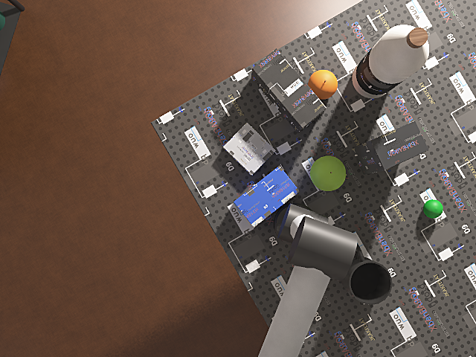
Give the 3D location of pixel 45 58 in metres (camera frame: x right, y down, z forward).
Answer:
(-0.721, -0.450, 2.093)

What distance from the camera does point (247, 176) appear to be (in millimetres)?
1202

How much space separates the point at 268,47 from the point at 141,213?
0.781 meters

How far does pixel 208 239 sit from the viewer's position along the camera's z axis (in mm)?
2068

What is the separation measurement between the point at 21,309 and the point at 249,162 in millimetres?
1312

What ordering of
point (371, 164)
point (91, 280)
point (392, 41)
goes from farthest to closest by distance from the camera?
point (91, 280) → point (371, 164) → point (392, 41)

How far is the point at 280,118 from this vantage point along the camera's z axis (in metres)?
1.206

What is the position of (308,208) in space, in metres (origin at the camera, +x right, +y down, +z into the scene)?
(0.147, 0.063, 1.165)

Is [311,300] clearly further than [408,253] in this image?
No

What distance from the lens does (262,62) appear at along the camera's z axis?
112.2 centimetres

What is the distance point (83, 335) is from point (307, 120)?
1.365 m

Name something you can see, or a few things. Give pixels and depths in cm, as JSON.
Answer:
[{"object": "mug", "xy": [367, 280], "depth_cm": 118.9}]

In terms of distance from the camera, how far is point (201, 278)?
6.766 feet

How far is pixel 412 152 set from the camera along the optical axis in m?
1.029

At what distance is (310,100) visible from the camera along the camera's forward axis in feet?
3.671

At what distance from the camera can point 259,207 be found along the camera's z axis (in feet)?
3.697

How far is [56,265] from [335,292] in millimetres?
1242

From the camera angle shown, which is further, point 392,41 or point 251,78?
point 251,78
